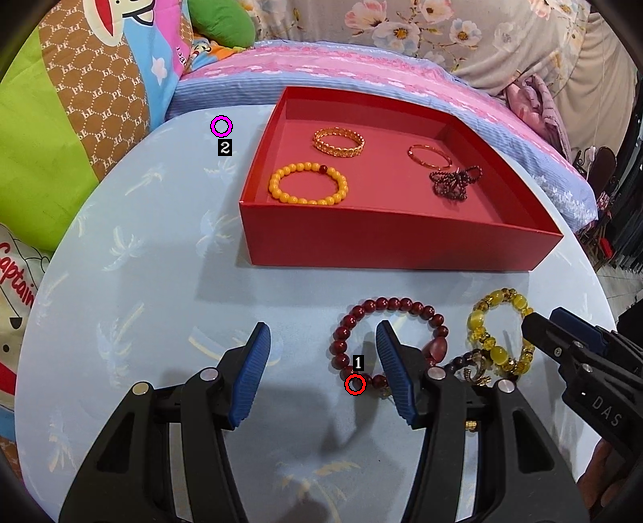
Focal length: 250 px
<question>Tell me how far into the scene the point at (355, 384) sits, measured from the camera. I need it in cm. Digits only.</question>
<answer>11.3</answer>
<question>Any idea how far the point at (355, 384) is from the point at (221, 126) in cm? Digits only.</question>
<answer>32.5</answer>
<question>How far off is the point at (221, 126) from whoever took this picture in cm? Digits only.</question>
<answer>27.2</answer>
